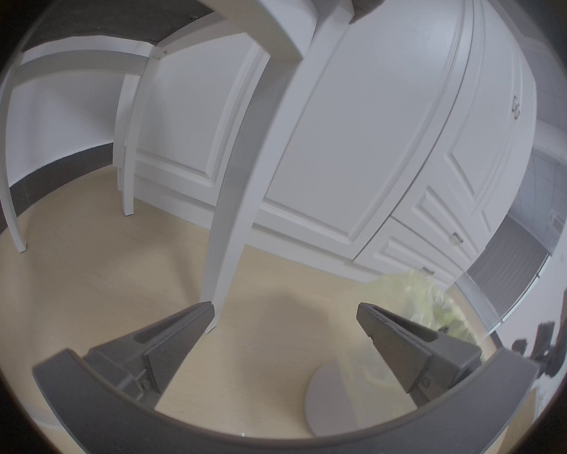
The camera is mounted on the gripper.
Input: Check whether the distance from the camera to point [255, 150] is below 5 cm.
Output: No
Input: Check whether the distance from the camera to point [150, 198] is below 60 cm.
Output: Yes
Input: Check whether the distance from the camera to point [372, 215] is below 20 cm.
Output: No
Input: Check whether the distance from the camera to point [374, 311] is below 4 cm.
Output: No
Input: Check whether the distance from the camera to point [147, 239] is below 60 cm.
Output: Yes
Input: Check whether the distance from the camera to point [406, 183] is below 70 cm.
Output: Yes
